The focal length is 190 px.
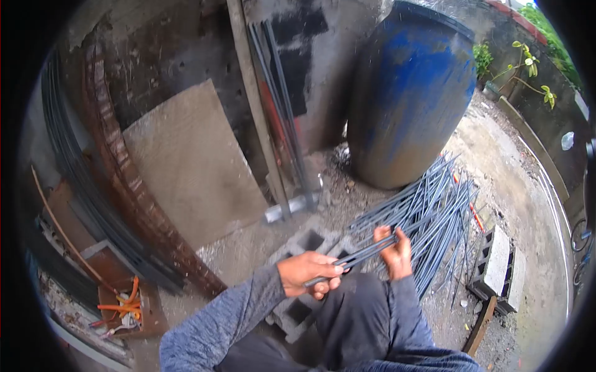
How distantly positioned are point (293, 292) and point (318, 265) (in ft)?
0.213

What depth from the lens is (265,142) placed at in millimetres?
538

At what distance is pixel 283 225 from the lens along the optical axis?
0.822 meters

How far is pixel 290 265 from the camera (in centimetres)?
29.5

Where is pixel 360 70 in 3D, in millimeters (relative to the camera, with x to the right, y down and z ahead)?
(187, -413, 569)

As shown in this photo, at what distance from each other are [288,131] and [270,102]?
0.404 feet

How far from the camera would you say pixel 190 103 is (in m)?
0.425

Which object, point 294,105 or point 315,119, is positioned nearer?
point 294,105

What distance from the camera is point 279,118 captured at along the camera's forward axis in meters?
0.597

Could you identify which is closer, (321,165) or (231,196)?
(231,196)

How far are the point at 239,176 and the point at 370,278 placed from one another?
0.526 m

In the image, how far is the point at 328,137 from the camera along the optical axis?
40.60 inches

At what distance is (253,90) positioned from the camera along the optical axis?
41.7cm

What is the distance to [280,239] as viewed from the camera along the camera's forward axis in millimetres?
790

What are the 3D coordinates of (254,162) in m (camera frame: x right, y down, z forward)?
(-0.234, -0.106, 0.805)

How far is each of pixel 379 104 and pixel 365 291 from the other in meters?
0.558

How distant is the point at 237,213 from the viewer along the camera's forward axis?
0.729 meters

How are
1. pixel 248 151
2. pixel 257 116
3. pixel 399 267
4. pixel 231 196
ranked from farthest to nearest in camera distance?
1. pixel 248 151
2. pixel 231 196
3. pixel 257 116
4. pixel 399 267

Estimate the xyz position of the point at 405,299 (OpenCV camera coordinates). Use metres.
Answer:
(0.226, 0.261, 0.345)

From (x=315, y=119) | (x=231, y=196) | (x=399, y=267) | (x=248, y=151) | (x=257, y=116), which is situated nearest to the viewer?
(x=399, y=267)

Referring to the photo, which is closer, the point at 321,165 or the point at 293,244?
the point at 293,244

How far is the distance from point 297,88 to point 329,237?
562 millimetres

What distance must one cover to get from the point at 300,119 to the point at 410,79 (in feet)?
1.644
